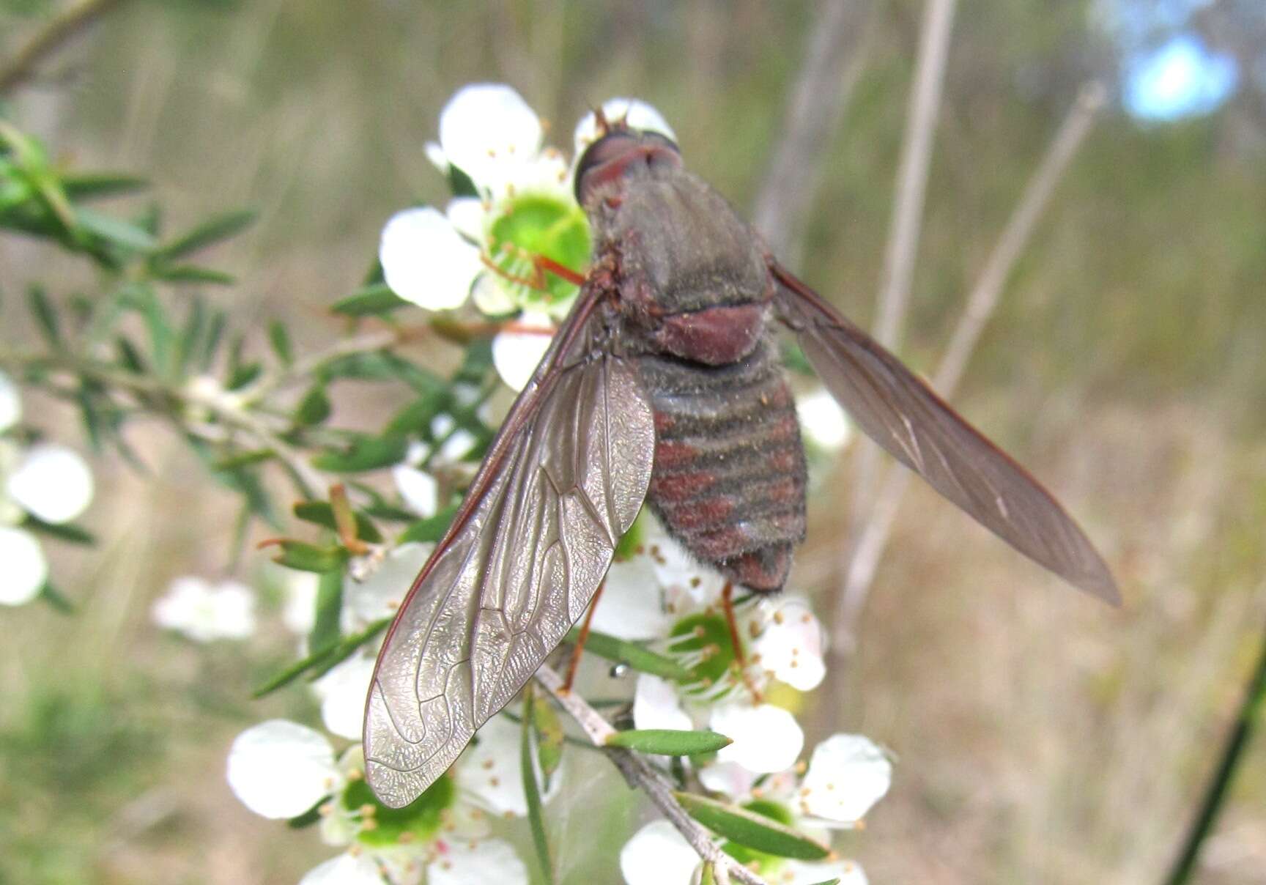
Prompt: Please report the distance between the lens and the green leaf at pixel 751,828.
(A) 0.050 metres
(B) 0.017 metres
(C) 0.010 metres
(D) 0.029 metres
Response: A

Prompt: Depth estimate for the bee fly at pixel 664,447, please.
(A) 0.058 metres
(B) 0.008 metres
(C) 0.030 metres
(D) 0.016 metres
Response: A

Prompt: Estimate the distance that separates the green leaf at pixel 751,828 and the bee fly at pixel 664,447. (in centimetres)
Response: 1.5 centimetres

